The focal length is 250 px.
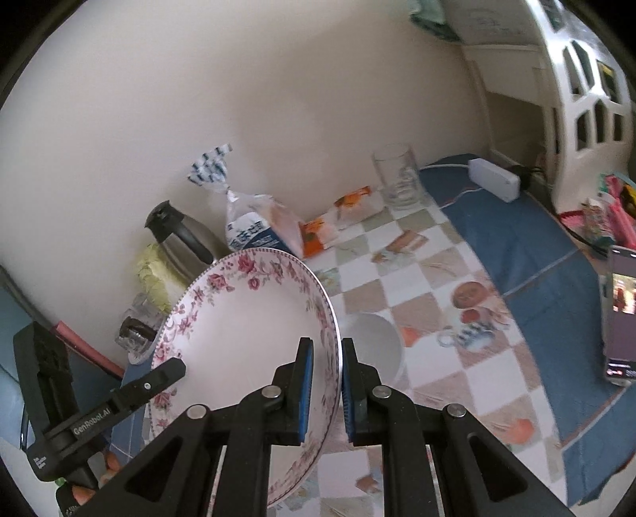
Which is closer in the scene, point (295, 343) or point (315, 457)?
point (315, 457)

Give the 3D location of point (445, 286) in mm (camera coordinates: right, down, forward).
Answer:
(174, 9, 313)

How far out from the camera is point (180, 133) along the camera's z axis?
0.42 meters

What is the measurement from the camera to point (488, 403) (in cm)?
19.6

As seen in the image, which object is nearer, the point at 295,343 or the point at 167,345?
the point at 295,343

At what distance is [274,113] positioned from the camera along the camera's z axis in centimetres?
41.9

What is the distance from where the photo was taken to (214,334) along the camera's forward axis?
0.600ft

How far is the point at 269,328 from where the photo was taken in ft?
0.52

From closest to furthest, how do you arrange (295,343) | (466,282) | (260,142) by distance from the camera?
(295,343) → (466,282) → (260,142)

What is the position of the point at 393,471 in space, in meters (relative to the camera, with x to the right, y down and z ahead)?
(0.017, 0.046, 0.044)

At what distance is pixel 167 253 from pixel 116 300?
599 millimetres

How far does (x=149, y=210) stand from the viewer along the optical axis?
0.53 meters

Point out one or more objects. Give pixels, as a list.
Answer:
- phone [619, 315]
- drinking glass [398, 179]

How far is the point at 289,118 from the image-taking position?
0.43 m

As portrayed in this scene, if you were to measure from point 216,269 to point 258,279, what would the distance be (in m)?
0.04

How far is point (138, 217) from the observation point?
541 millimetres

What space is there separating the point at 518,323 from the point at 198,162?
61.0 centimetres

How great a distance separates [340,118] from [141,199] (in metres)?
0.55
